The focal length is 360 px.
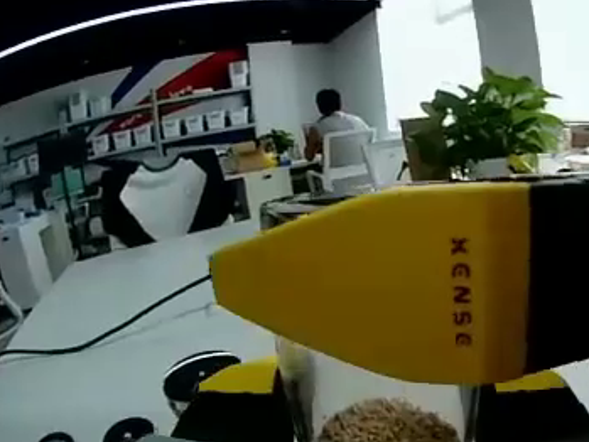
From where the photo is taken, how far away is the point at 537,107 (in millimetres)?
695

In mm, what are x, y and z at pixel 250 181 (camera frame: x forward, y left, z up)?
(2968, 375, 326)

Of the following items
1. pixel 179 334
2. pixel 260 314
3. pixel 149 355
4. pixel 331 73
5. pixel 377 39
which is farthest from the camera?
pixel 331 73

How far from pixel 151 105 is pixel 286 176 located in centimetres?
306.2

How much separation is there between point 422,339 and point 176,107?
552.5cm

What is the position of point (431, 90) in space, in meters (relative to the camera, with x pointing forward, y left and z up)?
(3.357, -1.395, 1.393)

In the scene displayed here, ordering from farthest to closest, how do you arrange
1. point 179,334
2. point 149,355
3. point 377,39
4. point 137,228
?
point 377,39 → point 137,228 → point 179,334 → point 149,355

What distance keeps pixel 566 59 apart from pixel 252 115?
14.018 ft

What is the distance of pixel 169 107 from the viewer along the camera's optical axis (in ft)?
16.209

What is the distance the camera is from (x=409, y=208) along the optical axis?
0.042m

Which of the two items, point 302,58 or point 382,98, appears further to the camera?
point 302,58

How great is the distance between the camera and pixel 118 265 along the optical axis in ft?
2.997

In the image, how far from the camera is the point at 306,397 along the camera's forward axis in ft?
0.279

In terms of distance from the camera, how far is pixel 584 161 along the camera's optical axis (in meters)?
0.767

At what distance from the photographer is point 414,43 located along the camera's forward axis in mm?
3416

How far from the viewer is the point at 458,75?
9.581 ft

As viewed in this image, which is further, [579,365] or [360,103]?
[360,103]

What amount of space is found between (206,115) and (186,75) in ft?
2.657

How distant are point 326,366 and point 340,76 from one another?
5706 millimetres

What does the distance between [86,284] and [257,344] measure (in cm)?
60.6

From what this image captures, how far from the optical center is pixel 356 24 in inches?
175.81

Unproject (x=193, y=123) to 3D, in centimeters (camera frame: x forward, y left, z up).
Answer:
(494.1, 153.6, 136.8)

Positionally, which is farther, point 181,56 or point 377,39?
point 181,56
